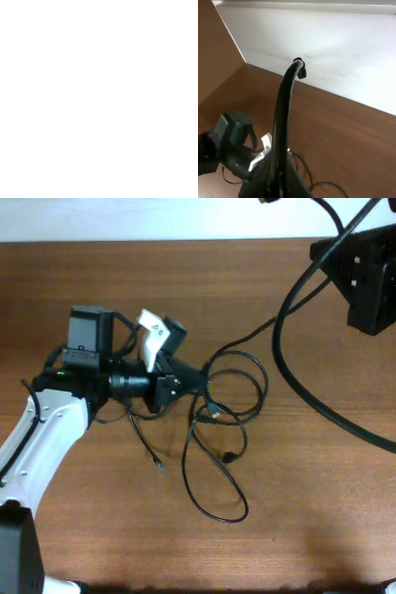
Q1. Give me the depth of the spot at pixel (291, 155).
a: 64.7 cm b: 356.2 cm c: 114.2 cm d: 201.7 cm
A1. a

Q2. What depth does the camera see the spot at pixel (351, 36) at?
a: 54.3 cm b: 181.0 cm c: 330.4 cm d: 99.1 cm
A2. a

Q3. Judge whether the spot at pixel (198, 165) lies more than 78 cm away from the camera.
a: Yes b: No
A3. b

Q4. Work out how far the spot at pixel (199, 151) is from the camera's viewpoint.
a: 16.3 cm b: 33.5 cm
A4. b

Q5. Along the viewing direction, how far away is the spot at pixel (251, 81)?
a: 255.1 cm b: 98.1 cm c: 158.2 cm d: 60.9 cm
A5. b

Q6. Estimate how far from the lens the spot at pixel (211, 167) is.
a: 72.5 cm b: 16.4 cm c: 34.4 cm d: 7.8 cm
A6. c

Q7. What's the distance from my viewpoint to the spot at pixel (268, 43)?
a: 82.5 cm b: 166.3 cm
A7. a

